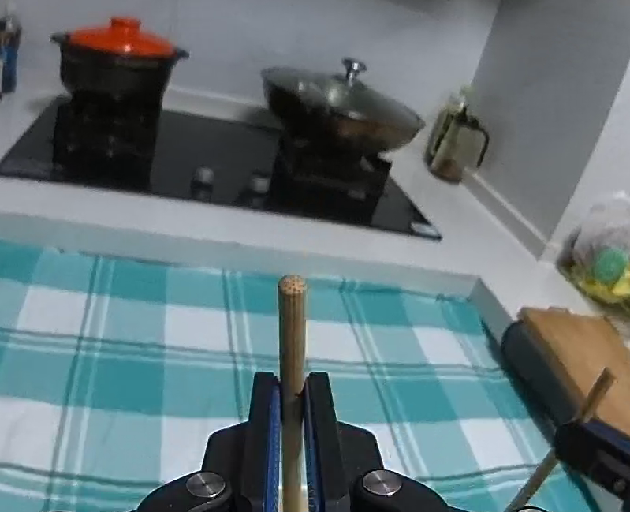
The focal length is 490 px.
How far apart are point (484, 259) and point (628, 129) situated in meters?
0.408

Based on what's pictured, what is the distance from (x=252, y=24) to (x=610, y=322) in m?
0.970

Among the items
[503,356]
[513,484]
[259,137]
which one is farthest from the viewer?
[259,137]

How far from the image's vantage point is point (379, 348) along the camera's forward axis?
62.8 cm

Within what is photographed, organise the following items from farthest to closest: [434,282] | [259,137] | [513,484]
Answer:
1. [259,137]
2. [434,282]
3. [513,484]

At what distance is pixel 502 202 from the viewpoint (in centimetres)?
104.5

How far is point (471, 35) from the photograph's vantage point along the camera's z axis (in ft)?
3.697

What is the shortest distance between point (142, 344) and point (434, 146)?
0.951m

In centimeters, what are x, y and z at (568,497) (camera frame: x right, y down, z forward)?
(31.2, 28.8, 48.0)

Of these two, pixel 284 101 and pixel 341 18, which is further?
pixel 341 18

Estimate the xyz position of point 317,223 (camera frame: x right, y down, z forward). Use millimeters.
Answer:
(4, -50, 757)

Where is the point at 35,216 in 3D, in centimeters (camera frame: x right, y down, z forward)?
(-35.6, -5.2, 54.8)

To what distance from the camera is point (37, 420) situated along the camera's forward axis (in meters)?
0.374

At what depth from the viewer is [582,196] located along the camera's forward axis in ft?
2.812

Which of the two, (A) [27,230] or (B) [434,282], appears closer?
(A) [27,230]

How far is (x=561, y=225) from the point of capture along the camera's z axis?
2.911 ft

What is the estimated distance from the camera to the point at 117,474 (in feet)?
1.189

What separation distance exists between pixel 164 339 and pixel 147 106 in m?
0.469

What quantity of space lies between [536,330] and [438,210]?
39.3cm

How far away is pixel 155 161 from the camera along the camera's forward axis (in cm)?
76.4

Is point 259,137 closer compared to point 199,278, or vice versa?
point 199,278

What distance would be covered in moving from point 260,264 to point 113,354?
0.828ft

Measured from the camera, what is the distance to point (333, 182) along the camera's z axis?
892 mm
